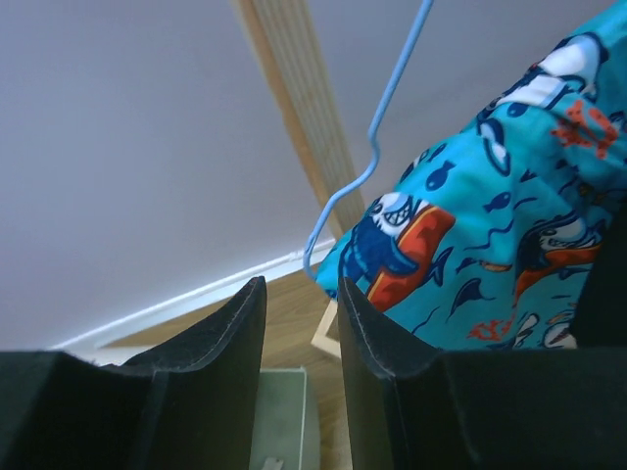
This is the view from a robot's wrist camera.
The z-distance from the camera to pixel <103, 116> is 36.3 centimetres.
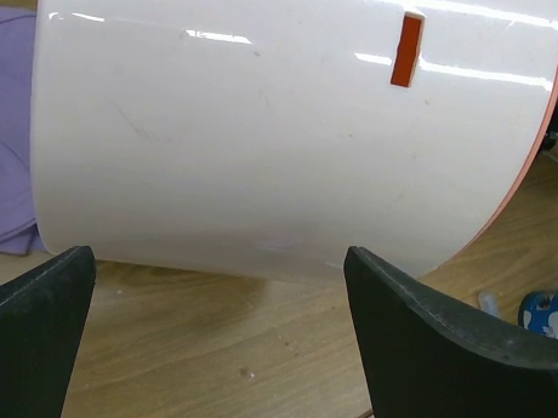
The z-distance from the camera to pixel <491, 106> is 15.7 centimetres.
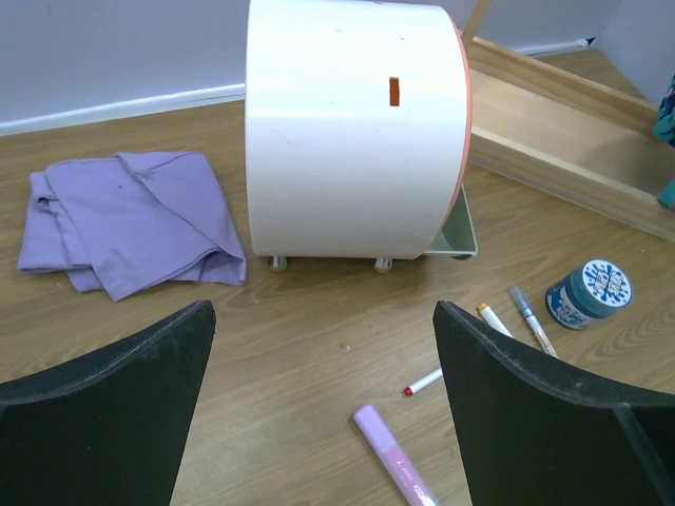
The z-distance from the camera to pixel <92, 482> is 7.7 centimetres.
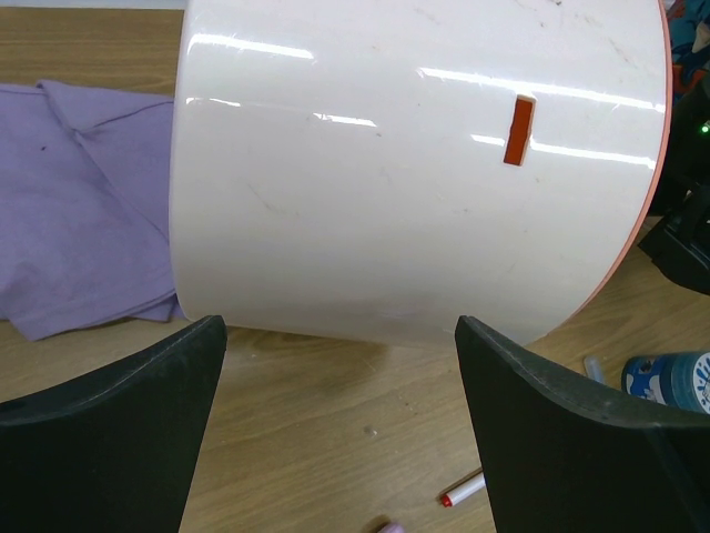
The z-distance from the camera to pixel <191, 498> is 29.7 centimetres.
